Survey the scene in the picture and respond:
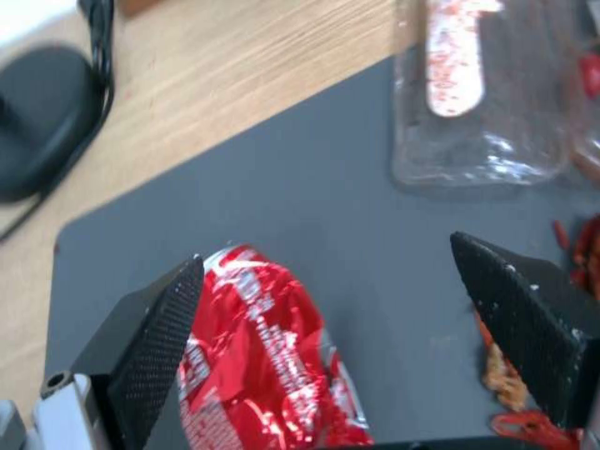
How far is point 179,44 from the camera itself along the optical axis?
13.96 inches

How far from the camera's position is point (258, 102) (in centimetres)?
29.7

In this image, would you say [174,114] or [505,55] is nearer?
[505,55]

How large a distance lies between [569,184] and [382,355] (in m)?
0.147

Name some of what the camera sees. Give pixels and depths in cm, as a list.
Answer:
- crushed red can [262,357]: 16.7 cm

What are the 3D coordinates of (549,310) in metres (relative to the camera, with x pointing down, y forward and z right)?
(0.017, 0.079, 0.066)

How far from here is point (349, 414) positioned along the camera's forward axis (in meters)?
0.154

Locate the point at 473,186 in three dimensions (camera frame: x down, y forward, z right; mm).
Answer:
(-22, 218, 126)

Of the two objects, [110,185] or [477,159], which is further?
[110,185]

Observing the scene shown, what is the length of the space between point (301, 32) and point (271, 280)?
8.99 inches

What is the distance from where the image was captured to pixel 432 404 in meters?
0.178

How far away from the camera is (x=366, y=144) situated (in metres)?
0.252

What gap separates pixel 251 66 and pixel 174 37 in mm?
116

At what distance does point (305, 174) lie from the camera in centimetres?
25.4

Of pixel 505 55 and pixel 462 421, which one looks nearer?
pixel 462 421

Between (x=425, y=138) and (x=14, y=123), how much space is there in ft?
1.322

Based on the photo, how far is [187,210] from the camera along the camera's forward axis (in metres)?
0.267

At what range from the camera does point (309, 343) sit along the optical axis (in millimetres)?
165
